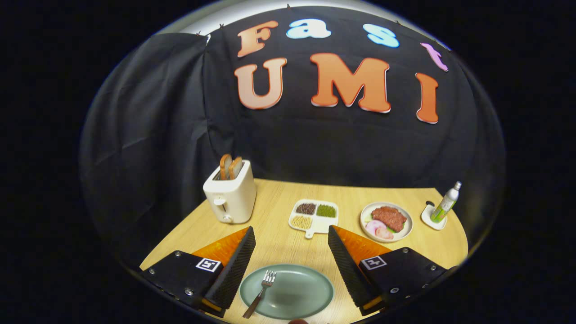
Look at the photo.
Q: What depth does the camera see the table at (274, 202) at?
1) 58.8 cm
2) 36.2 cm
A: 1) 58.8 cm
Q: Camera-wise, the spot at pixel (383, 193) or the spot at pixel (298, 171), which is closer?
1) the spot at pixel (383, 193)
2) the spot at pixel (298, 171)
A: 1) the spot at pixel (383, 193)
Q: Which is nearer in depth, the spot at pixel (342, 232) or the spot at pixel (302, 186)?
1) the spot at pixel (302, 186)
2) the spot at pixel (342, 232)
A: 2) the spot at pixel (342, 232)
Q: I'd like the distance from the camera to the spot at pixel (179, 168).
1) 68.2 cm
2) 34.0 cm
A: 1) 68.2 cm
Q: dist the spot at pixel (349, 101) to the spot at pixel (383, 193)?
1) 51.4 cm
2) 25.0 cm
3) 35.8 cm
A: 1) 51.4 cm
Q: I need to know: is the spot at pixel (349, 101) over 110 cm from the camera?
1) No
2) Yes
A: 1) No
